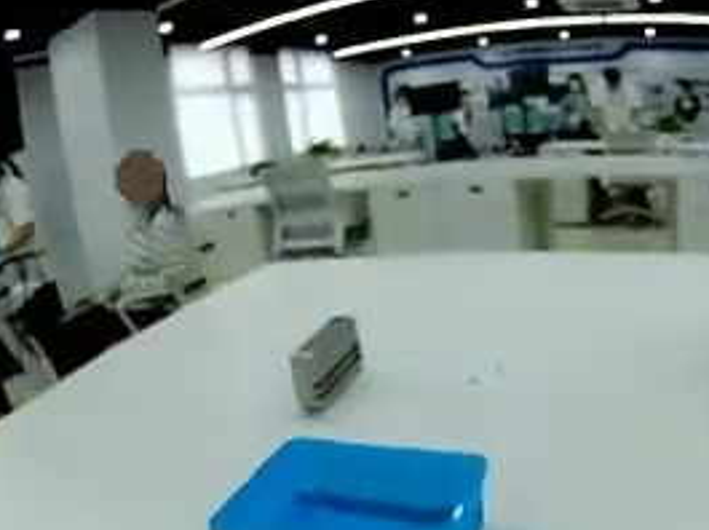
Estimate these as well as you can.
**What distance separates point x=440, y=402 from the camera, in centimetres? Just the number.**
56.6

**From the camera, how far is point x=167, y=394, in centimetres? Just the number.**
71.5

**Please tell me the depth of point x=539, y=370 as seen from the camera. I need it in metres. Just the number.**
0.600

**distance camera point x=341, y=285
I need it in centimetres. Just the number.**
108.5

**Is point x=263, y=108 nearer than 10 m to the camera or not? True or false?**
true

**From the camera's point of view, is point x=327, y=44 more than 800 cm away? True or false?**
false

